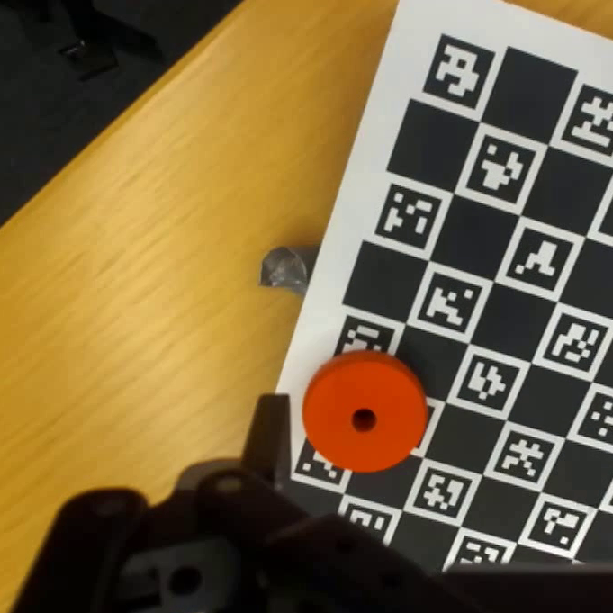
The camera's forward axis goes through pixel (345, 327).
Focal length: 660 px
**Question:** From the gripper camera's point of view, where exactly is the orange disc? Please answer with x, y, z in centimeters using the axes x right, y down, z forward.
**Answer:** 0.6, 2.2, 19.3

